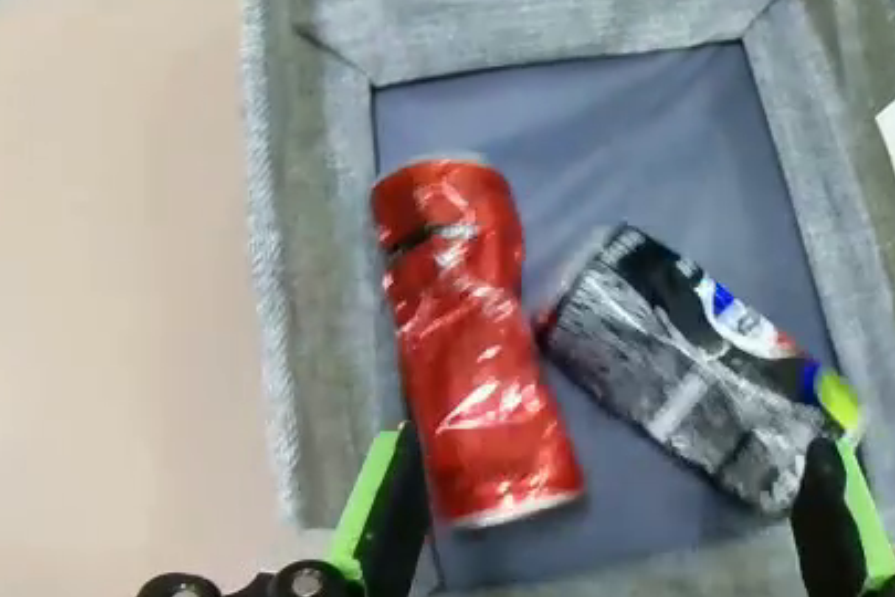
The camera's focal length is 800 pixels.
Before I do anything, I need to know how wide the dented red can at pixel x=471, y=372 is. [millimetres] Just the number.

45

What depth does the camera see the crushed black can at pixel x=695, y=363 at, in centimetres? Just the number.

25.4

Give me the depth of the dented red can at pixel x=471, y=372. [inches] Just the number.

9.9

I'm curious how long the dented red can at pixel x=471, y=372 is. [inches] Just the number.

4.8

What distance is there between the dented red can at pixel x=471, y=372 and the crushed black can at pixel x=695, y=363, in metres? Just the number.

0.071

